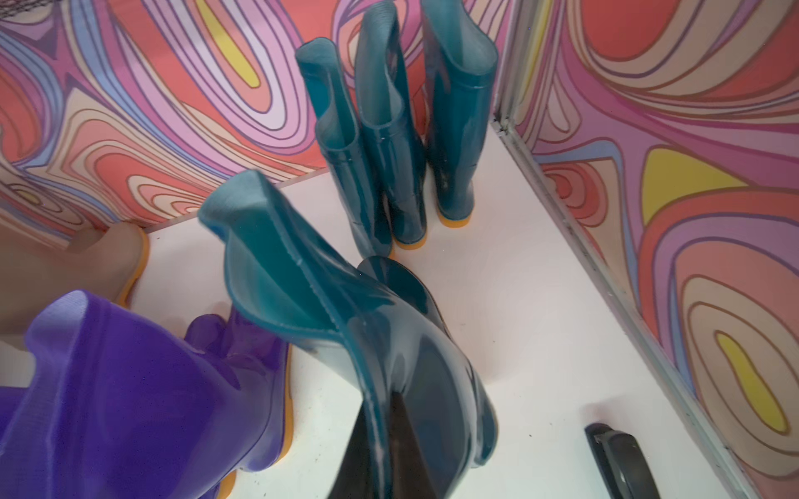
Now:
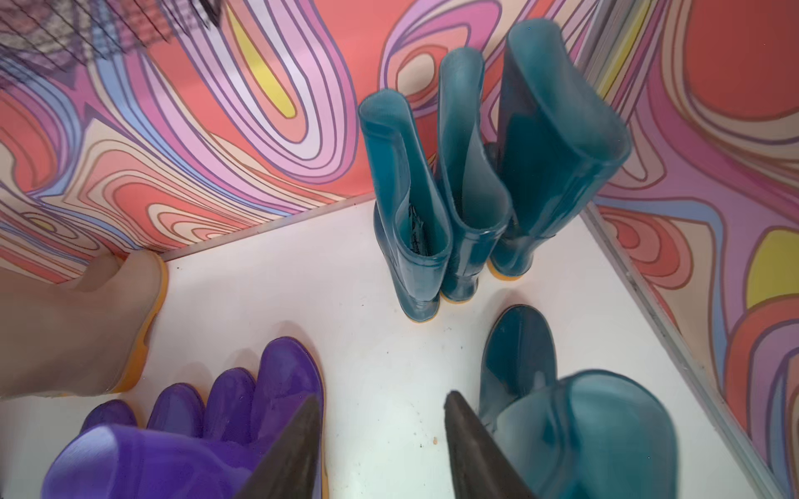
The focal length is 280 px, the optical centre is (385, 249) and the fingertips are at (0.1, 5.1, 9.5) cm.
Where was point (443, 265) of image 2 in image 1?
[358, 165]
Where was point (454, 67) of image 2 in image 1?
[375, 18]
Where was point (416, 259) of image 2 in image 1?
[334, 157]
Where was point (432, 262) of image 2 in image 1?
[343, 156]
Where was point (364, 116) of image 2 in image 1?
[302, 59]
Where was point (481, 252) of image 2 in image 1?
[390, 152]
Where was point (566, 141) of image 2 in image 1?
[460, 68]
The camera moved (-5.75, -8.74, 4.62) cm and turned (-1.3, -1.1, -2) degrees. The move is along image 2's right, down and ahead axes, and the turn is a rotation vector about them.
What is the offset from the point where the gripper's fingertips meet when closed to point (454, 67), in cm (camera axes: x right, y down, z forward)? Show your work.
In image 1: (375, 18)
Lens distortion: small
With the camera's turn undone = (375, 18) rotated by (1.3, 1.1, 2) degrees = (389, 7)
Disparity in x = 389 − 454 = -65 px
Pixels from centre = 389 − 385 = 4 px
Depth = (focal length × move right − pixels from centre × move ahead) / disparity = (280 × (-5.75) − 4 × 4.62) / (-65) = (-1610 − 18.48) / (-65) = -1628.48 / (-65) = 25.1 cm
Right of the camera ≈ 6.2 cm
Down from the camera ≈ -15.2 cm
Offset = (right, down, depth) − fingertips = (6.2, -15.2, 25.1) − (0.1, 5.1, 9.5) = (6.1, -20.3, 15.6) cm
Between the fingers? no
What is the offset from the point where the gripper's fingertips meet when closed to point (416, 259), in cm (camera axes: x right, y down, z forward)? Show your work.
In image 1: (334, 157)
Lens distortion: small
With the camera's turn undone = (334, 157) rotated by (1.3, 1.1, 2) degrees = (343, 149)
Disparity in y = 149 − 259 = -110 px
Pixels from centre = 149 − 249 = -100 px
Depth = (focal length × move down − pixels from centre × move ahead) / disparity = (280 × (-8.74) − (-100) × 4.62) / (-110) = (-2447.2 − (-462)) / (-110) = -1985.2 / (-110) = 18.0 cm
Right of the camera = (x − centre x) × depth / focal length = (416 − 385) × 18.0 / 280 = 2.0 cm
Down from the camera = (y − centre y) × depth / focal length = (259 − 249) × 18.0 / 280 = 0.6 cm
Offset = (right, down, depth) − fingertips = (2.0, 0.6, 18.0) − (0.1, 5.1, 9.5) = (1.9, -4.5, 8.5) cm
Between the fingers? no
